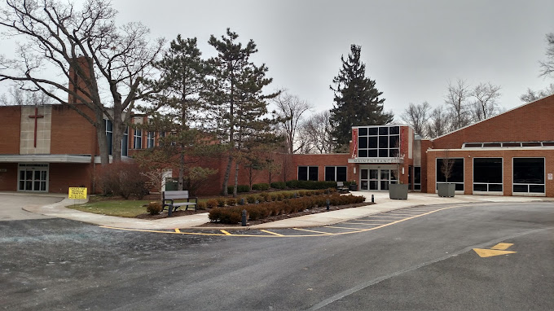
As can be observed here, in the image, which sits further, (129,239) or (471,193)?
(471,193)

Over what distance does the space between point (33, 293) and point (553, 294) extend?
7538mm

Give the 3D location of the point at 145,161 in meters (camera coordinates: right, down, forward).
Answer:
(-7.85, 0.36, 23.19)

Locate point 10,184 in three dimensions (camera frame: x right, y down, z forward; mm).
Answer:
(-23104, 2512, 33750)

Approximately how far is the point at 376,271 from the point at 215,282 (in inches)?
113

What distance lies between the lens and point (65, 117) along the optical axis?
32.8 metres

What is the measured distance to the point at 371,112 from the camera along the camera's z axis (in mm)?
54906

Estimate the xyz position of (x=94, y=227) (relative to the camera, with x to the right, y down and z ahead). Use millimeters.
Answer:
(-5865, 2312, 12461)

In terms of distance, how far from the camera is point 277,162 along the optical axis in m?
38.1

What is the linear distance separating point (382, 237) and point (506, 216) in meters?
8.84

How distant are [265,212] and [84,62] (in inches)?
1026

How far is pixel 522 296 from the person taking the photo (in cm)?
557

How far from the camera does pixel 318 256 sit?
8.34 meters

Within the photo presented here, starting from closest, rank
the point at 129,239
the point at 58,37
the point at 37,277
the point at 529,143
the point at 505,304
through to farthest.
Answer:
the point at 505,304 → the point at 37,277 → the point at 129,239 → the point at 58,37 → the point at 529,143

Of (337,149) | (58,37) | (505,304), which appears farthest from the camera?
(337,149)

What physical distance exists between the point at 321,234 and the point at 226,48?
2097 cm

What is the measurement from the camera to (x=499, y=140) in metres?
35.9

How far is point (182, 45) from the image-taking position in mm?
25344

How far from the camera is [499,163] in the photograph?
31969 mm

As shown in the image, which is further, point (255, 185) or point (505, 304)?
point (255, 185)

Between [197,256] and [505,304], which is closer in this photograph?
[505,304]

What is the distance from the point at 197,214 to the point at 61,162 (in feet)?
66.9

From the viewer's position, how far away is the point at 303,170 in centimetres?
4250
